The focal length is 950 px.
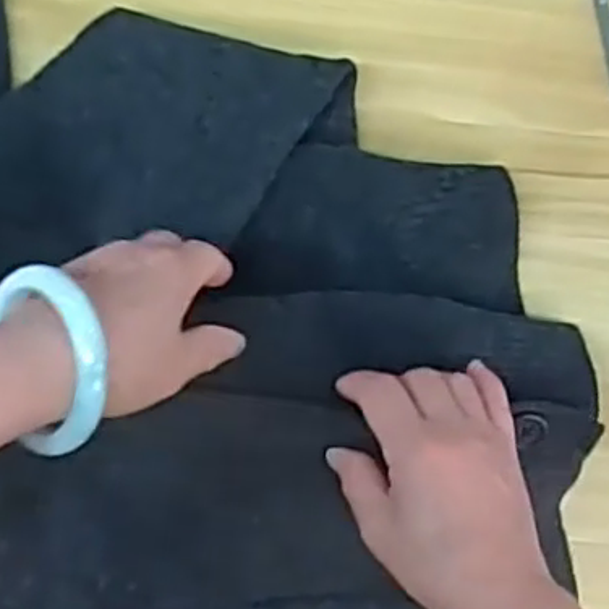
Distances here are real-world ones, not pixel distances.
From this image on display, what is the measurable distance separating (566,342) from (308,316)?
0.142m

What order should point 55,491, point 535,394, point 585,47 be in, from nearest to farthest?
point 55,491 < point 535,394 < point 585,47

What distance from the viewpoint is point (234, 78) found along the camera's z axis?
0.499 m

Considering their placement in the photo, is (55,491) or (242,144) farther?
(242,144)

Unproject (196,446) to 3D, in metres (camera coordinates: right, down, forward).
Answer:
(-0.051, 0.067, 0.453)

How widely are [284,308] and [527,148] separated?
0.173m

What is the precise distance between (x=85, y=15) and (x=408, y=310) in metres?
0.239

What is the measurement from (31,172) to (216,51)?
0.376ft

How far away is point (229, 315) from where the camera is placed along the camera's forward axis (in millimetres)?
469

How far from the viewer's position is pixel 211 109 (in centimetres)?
49.9

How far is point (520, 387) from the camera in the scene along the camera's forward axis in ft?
1.602

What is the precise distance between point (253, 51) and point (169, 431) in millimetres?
205

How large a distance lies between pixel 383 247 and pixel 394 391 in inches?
4.29

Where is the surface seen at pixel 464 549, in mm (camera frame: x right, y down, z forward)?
(65, 100, 382)

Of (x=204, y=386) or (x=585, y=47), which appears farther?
(x=585, y=47)

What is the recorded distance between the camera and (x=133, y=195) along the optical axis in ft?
1.624

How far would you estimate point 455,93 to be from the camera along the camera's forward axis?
53.6 cm

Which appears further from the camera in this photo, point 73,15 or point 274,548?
point 73,15

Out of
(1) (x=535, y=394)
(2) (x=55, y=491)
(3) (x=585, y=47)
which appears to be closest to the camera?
(2) (x=55, y=491)

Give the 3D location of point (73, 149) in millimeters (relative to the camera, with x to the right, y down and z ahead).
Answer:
(-120, -80, 502)

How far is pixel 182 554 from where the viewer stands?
456 mm

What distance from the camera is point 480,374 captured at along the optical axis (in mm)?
447

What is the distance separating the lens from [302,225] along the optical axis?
50.6 centimetres
